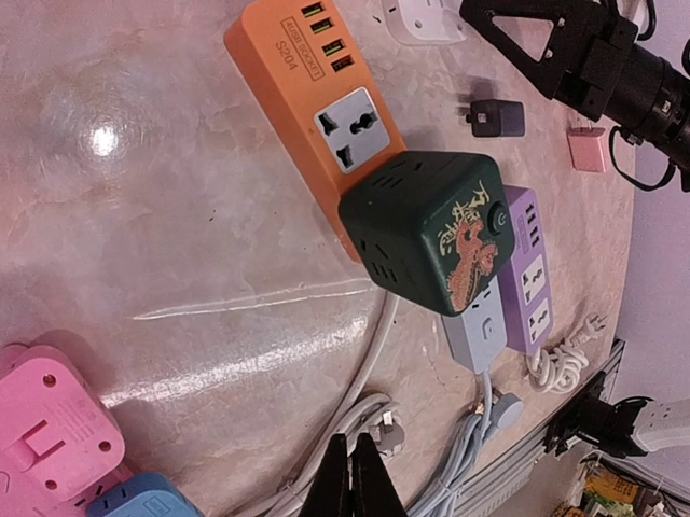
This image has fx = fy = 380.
(1) how much further does the gripper need to advance to be level with the orange socket strip at x=314, y=97
Reply in plain English.
Solution: Approx. 12 cm.
(2) From the end effector's own viewpoint, up or down to point at the black adapter at x=496, y=114? Reply in plain English.
Solution: Up in the wrist-cam view.
(3) Relative to where the hand is now, is the black adapter at x=496, y=114 left or right? Reply in plain English.
Solution: Looks like right.
(4) Determine the left-right offset of the green cube at x=426, y=231 from the fingertips. Reply in plain English.
Solution: That's 3 cm right.
(5) Which direction, left or right, aligns the end effector with the orange socket strip at x=314, y=97? Reply in plain English.
Solution: I'm going with left.
(6) Please estimate how far the green cube at x=426, y=231 lies ahead of the gripper tips along its pointing axis. Reply in plain English.
Solution: Roughly 7 cm ahead of the tips.
(7) if the hand moves 10 cm straight ahead, does it still fall short of the black adapter at x=496, y=114
True or false?
Solution: True
